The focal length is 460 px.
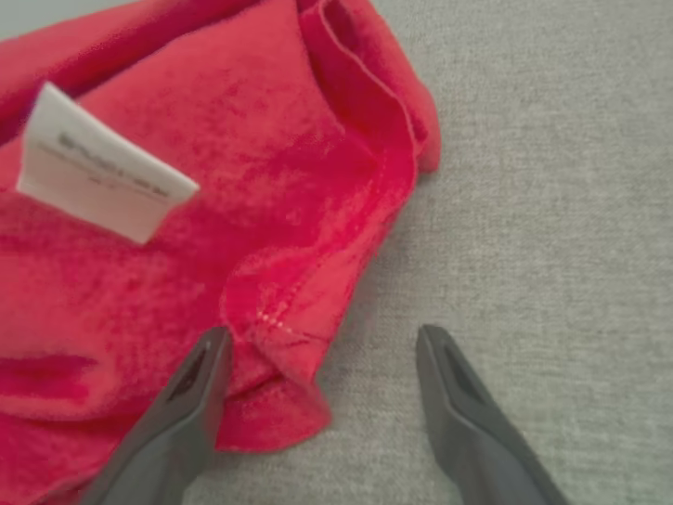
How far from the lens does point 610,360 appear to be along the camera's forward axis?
3.65 inches

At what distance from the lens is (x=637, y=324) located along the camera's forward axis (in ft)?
0.32

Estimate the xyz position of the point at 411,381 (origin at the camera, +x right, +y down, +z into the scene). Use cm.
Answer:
(1.6, 2.8, 9.8)

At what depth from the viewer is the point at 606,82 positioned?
15.2 cm

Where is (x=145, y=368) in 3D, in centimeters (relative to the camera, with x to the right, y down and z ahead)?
(-4.2, 2.5, 9.5)

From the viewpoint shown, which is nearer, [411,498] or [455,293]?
[411,498]

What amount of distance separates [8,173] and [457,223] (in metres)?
0.10

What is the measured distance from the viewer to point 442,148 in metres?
0.14

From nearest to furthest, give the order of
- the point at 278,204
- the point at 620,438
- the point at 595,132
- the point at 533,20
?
the point at 620,438 → the point at 278,204 → the point at 595,132 → the point at 533,20

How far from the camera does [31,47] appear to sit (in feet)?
0.38

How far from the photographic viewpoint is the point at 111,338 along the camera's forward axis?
9.4 cm

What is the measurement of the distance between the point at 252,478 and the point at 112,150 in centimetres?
6.9

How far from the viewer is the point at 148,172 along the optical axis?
79 millimetres

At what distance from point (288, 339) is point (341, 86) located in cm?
6.3

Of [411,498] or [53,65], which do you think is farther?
[53,65]

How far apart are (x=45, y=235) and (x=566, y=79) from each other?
158 mm

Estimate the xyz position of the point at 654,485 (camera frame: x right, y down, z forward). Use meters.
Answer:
(0.056, 0.041, 0.078)

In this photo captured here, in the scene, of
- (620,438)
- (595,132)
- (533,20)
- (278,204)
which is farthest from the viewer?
(533,20)

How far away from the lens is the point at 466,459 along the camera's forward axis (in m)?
0.07

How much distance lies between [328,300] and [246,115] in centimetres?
4.6

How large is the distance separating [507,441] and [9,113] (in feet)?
0.44

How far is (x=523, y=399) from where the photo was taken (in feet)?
0.30

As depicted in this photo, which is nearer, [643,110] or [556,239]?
[556,239]
